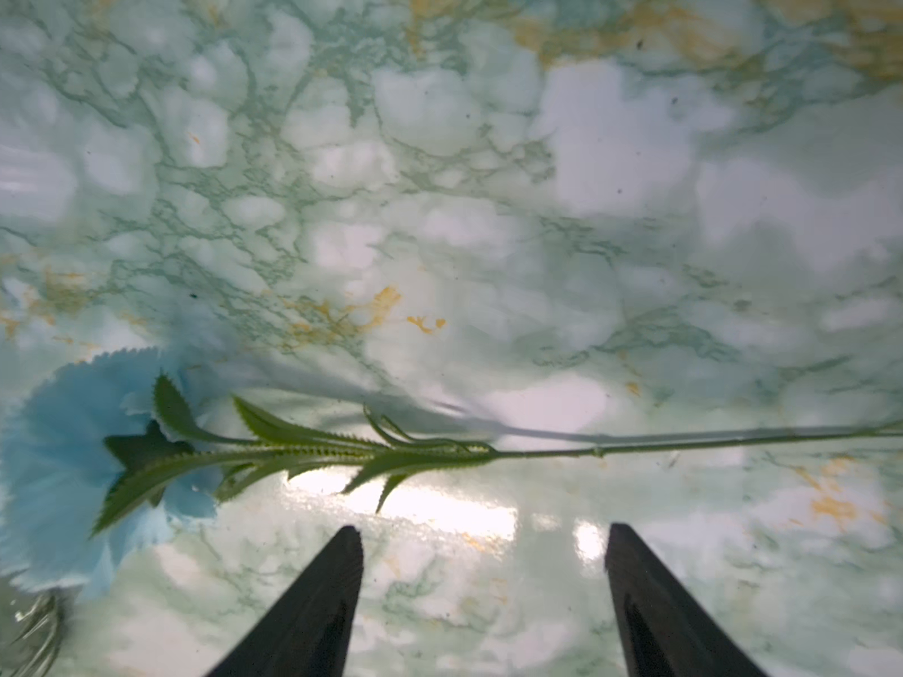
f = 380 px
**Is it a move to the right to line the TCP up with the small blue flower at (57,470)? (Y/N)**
N

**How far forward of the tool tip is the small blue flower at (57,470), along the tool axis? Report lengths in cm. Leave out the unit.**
2

